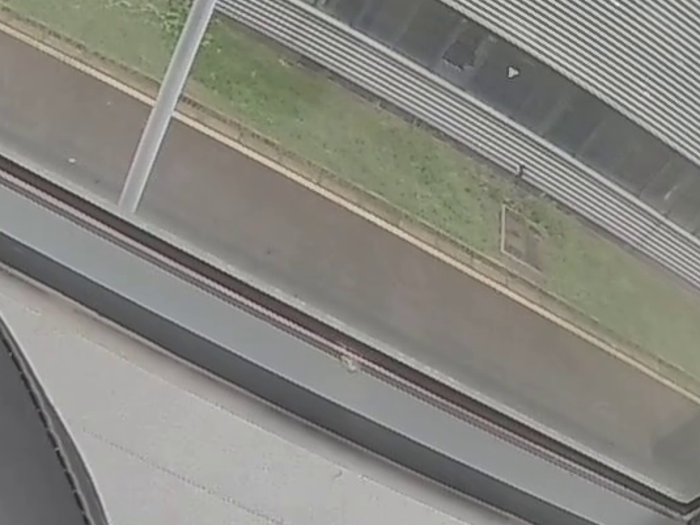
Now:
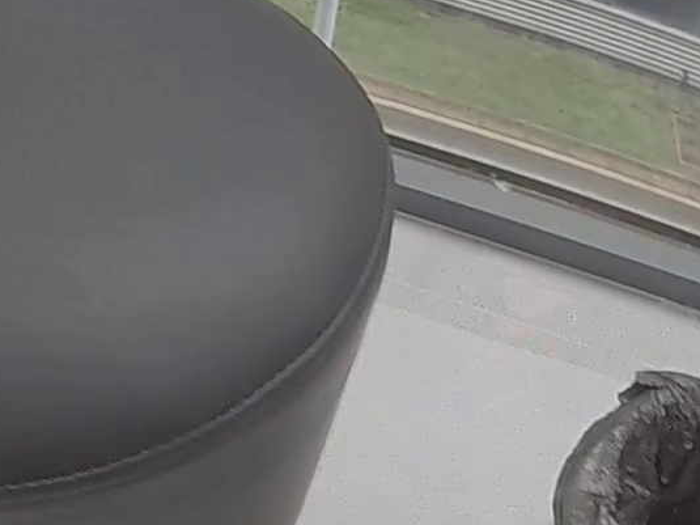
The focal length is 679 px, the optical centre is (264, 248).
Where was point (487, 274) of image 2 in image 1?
[315, 477]
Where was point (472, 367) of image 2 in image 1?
out of view
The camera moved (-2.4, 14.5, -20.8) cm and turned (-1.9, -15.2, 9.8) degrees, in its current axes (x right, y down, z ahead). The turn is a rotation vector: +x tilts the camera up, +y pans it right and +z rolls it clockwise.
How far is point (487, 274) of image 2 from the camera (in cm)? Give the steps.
In image 1: (315, 477)
Lens distortion: too large to triangulate
Estimated depth ≈ 81.5 cm
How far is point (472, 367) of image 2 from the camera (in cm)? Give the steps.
In image 1: out of view, so can't triangulate
Estimated depth ≈ 72.5 cm
